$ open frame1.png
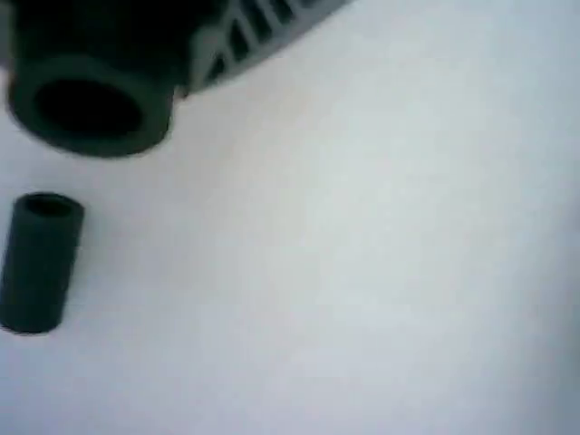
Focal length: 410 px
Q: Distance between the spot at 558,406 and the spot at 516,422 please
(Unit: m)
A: 0.021
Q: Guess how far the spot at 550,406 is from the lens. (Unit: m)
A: 0.192
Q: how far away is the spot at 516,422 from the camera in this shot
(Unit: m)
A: 0.192
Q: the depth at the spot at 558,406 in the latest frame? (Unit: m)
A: 0.191
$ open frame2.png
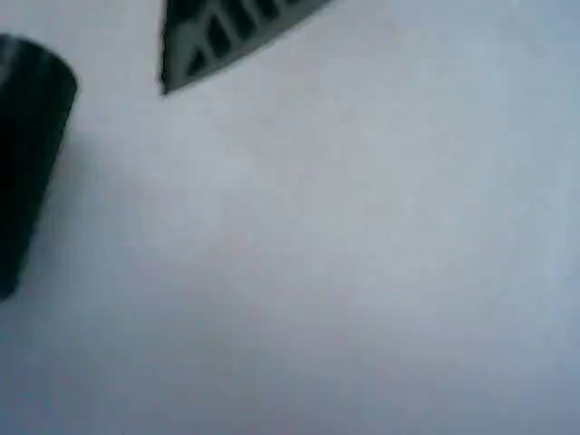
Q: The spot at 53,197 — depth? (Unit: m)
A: 0.182
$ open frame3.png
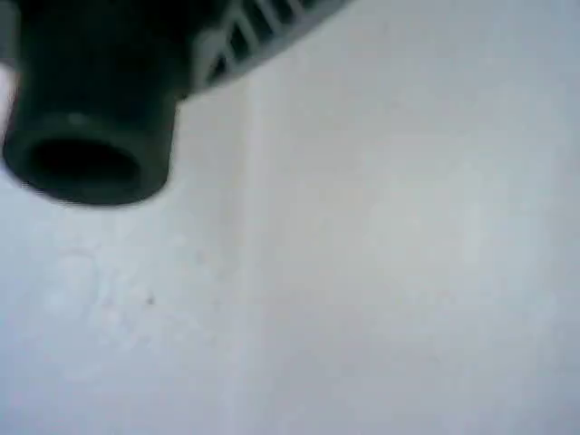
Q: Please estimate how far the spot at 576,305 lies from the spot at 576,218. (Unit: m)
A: 0.044
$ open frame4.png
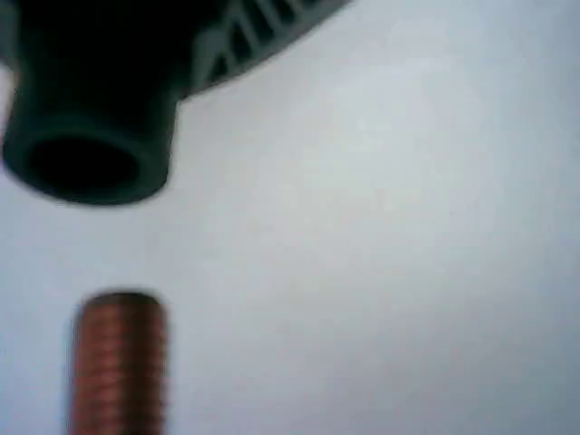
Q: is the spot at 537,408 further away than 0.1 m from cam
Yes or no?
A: yes
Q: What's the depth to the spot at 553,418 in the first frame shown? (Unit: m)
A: 0.190
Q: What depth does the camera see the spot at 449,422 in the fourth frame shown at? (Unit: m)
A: 0.209
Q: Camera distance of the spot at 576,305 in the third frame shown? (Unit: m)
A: 0.201
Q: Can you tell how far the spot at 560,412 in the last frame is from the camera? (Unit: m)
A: 0.216
